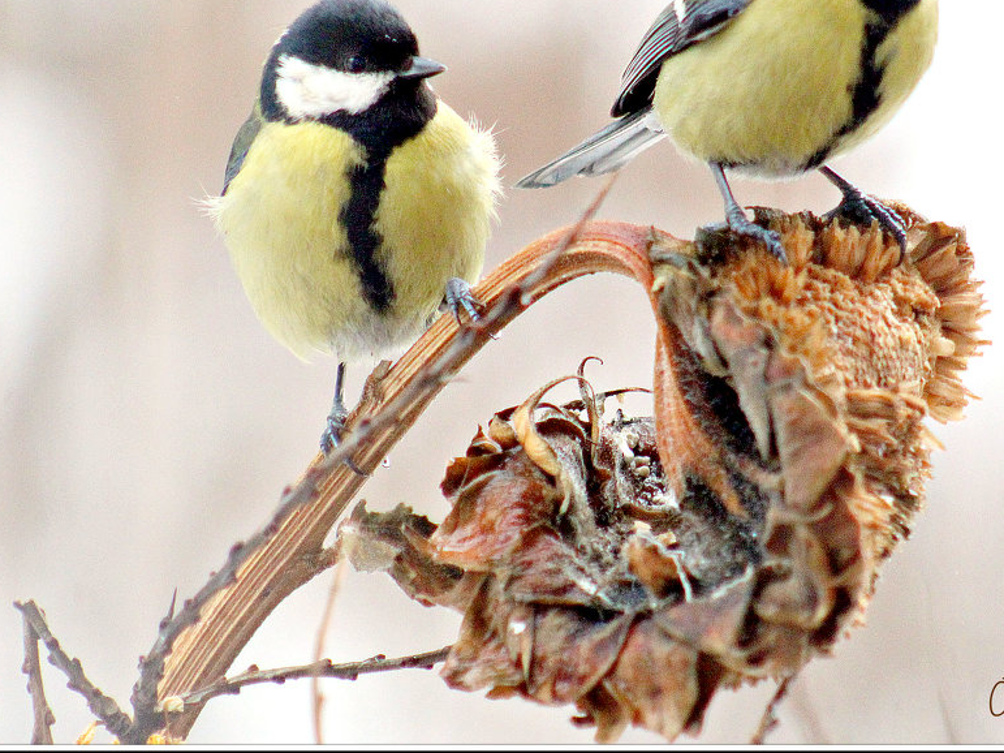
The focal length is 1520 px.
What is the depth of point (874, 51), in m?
0.488
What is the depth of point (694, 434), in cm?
34.5
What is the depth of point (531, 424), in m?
0.361
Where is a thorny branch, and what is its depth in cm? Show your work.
Position in the image: (311, 674)
Edges: (175, 696), (446, 655)
Apparent span = sqrt((446 - 175)**2 + (696 - 655)**2) = 274 px
True span ~ 6.8 cm
Depth = focal length * true span / apparent span = 1520 * 6.8 / 274 = 37.7 cm
